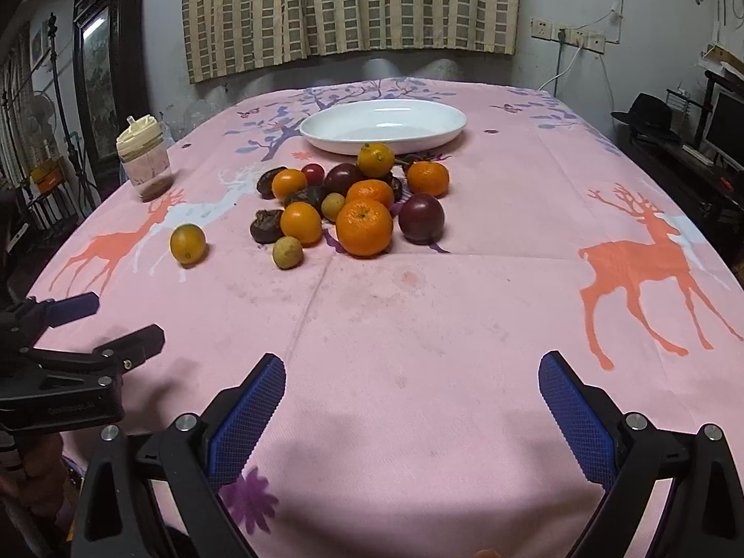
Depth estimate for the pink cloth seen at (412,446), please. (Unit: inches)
5.4 inches.
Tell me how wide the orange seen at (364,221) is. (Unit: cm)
4.4 centimeters.
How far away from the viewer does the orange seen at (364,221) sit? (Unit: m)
0.232 meters.
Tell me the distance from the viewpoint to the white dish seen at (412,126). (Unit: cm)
49.1 centimeters.
